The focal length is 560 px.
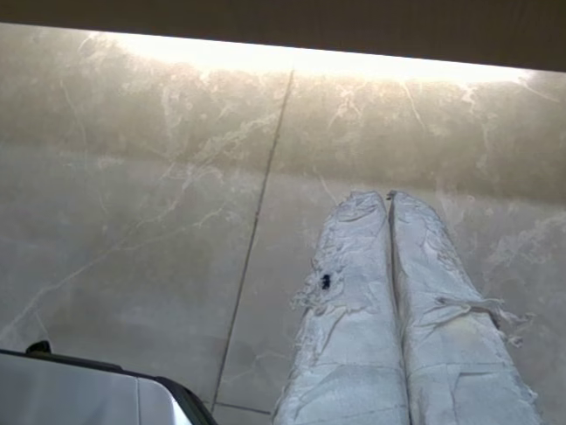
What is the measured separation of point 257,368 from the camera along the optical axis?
29.11 inches

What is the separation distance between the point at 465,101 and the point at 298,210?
12.11 inches

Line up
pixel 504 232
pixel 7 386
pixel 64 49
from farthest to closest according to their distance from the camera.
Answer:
pixel 64 49
pixel 504 232
pixel 7 386

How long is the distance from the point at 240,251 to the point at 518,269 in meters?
0.39

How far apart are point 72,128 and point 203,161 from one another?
0.771 ft

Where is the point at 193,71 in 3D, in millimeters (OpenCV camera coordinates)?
(-144, -228, 953)

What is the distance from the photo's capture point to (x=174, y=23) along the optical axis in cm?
68.8

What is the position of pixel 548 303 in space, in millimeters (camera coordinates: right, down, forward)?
(350, 119, 706)

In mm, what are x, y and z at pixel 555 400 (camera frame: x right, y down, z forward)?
(339, 233, 656)

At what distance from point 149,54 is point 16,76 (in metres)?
0.23

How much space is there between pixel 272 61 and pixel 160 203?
0.962ft

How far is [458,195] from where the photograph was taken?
79.0 centimetres

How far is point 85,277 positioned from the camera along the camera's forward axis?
836 mm

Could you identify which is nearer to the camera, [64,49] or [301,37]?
[301,37]

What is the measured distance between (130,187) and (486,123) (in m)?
0.55

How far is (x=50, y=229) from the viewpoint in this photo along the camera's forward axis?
88.0 cm

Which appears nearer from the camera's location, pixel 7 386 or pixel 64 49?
pixel 7 386

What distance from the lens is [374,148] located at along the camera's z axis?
0.84 m

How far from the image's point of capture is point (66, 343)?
0.80 metres

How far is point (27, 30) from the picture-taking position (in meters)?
1.05

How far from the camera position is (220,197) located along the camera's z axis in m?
0.85

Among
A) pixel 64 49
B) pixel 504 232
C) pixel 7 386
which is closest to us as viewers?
pixel 7 386
